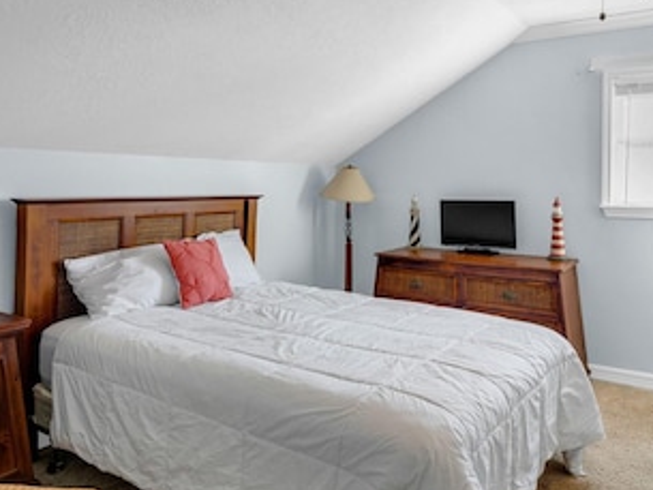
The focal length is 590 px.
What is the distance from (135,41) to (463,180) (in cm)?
279

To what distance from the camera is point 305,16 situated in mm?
2780

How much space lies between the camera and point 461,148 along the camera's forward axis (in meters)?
4.48

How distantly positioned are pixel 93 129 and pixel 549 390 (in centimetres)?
243

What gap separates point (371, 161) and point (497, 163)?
109cm

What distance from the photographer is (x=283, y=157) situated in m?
4.38

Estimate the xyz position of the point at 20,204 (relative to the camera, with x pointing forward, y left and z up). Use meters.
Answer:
(2.77, 1.45, 0.20)

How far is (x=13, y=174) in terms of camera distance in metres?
2.82

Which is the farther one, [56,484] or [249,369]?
[56,484]

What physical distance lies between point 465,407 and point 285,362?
0.66 metres

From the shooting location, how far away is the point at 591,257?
13.3 ft

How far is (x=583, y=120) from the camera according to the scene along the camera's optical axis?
397 cm

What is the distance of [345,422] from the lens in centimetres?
182

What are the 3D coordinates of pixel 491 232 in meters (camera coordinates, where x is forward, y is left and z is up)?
(4.29, -1.20, 0.11)

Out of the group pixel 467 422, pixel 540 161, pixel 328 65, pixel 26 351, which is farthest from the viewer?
pixel 540 161

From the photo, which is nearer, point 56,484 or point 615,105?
point 56,484

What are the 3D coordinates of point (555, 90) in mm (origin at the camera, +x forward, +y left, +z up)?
(4056, -1617, 1098)

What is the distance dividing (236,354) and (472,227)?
258cm

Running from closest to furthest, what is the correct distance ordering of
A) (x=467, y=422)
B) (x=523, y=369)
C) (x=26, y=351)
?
(x=467, y=422)
(x=523, y=369)
(x=26, y=351)

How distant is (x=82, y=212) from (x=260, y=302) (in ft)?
3.37

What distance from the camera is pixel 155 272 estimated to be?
3.04m

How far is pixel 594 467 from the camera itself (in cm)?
285

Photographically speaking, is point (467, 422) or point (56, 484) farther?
point (56, 484)
